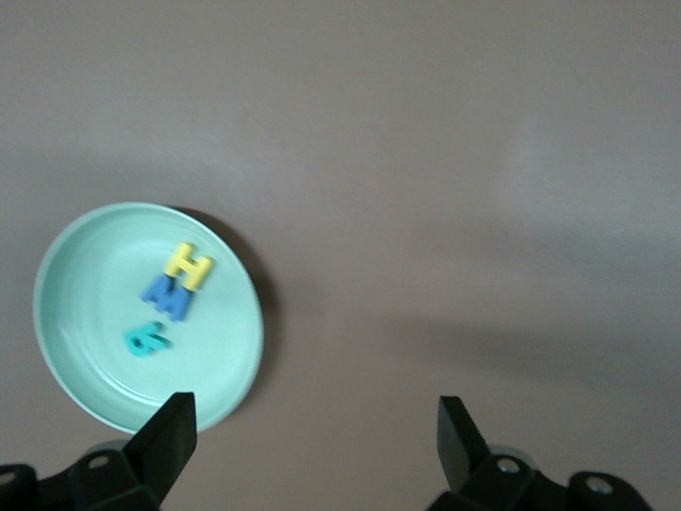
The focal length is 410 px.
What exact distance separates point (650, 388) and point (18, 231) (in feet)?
1.82

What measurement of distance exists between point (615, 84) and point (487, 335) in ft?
0.68

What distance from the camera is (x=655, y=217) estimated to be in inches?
12.03

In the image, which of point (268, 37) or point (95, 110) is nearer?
point (268, 37)

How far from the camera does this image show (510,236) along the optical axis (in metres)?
0.32

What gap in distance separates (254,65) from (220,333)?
222 mm

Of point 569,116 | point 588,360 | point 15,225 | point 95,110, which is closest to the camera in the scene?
point 569,116

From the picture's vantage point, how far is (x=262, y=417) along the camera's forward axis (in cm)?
36.5

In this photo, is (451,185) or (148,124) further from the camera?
(148,124)

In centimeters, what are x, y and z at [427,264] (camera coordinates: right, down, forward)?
(6.7, 0.4, 33.0)

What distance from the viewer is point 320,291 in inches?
13.52

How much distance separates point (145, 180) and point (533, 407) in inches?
14.78

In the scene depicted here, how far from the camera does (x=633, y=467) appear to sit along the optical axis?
0.33 m

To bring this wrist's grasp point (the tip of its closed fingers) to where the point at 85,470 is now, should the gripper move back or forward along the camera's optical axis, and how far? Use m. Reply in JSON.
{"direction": "back", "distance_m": 0.064}

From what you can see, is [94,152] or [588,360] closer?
[588,360]

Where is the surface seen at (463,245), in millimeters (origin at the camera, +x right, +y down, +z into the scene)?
(94, -12, 325)

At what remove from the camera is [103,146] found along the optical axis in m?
0.35

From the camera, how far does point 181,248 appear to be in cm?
34.4

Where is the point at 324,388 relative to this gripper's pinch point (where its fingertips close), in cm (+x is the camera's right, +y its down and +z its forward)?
(-0.7, 4.8, 19.0)

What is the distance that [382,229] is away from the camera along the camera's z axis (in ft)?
1.08

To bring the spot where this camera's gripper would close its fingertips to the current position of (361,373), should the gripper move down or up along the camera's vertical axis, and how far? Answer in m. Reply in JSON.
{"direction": "down", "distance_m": 0.033}

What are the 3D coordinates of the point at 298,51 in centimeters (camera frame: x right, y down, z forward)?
(-3.6, -16.3, 32.1)

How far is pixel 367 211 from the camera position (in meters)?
0.33

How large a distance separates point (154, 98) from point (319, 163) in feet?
0.49

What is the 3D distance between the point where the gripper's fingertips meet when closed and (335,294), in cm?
18.1

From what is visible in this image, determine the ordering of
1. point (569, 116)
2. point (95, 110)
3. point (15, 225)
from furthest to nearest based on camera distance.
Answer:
point (15, 225) → point (95, 110) → point (569, 116)

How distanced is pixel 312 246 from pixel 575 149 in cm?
21.4
